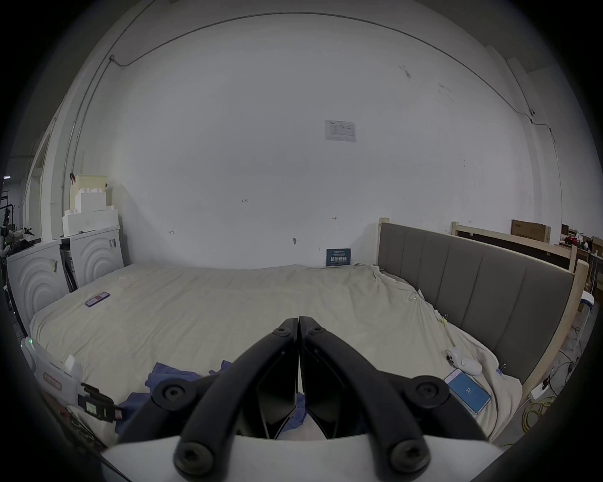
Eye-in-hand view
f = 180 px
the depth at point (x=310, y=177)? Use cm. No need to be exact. 116
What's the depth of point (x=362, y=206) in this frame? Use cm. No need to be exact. 121
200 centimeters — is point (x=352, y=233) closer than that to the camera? yes
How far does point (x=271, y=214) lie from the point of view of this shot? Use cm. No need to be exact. 119
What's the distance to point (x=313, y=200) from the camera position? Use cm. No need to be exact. 118
